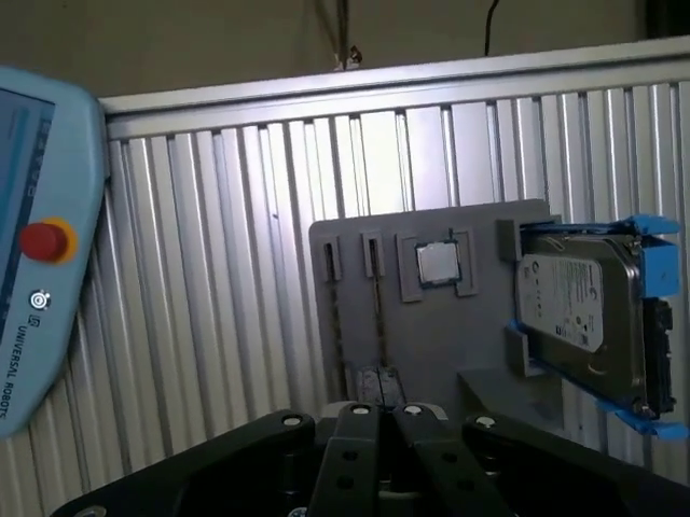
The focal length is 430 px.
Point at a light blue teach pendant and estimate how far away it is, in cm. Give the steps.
Location: (27, 270)
Opposite edges: (54, 80), (54, 380)
Apparent size = 380 − 80 = 300 px
Actual size ≈ 24.2 cm
Distance = focal length × actual size / apparent size = 430 × 24.2 / 300 = 34.7 cm
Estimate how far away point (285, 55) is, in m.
1.101
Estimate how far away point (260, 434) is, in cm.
10.0
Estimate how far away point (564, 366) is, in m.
0.297
